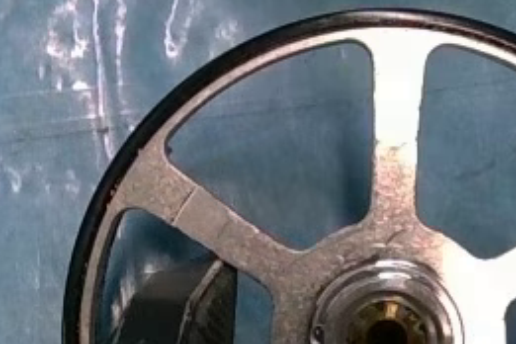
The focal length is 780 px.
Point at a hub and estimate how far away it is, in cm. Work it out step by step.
Position in the image: (384, 323)
Opposite edges: (311, 339), (461, 339)
Apparent size = 461 - 311 = 150 px
Real size ≈ 1.8 cm
Depth = focal length × real size / apparent size = 780 × 1.8 / 150 = 9.4 cm
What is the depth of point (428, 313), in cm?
9.5
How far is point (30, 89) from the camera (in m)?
0.122
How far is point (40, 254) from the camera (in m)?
0.115
